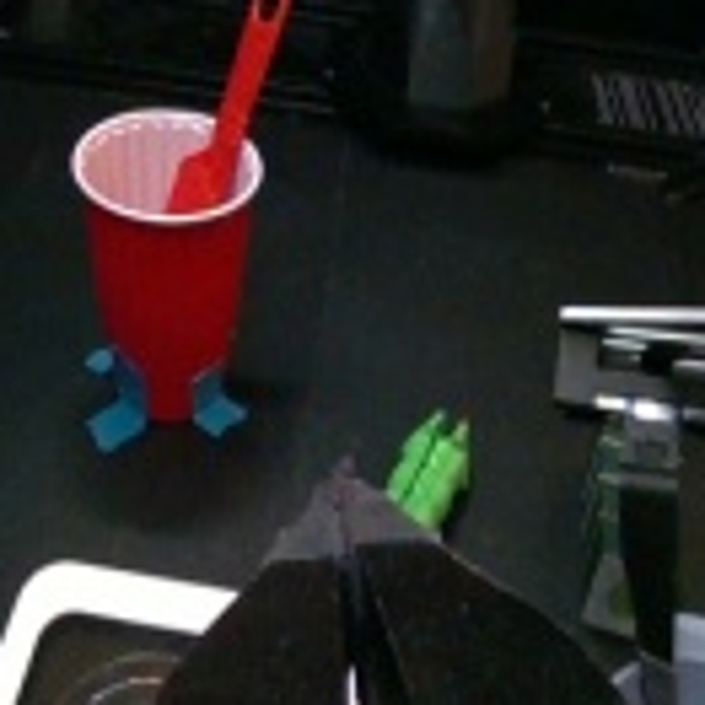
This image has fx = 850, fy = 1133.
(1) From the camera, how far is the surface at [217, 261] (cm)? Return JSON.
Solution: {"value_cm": 43.7}
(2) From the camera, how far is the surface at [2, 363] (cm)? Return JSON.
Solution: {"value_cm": 49.8}
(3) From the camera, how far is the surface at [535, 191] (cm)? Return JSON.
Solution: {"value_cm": 68.7}
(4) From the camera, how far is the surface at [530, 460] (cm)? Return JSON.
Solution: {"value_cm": 49.0}
